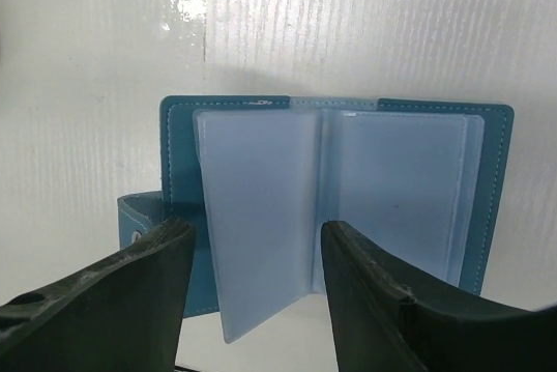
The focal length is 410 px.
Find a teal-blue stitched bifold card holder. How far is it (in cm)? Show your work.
Position in the image: (260, 169)
Edges: (119, 219), (495, 219)
Span in the image = 495 - 119 = 376 px
True span ≈ 16.5 cm
Depth = focal length · true span / span in the image = 410 · 16.5 / 376 = 18.0 cm
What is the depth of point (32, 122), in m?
0.234
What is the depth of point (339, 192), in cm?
19.6
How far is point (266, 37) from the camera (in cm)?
19.3
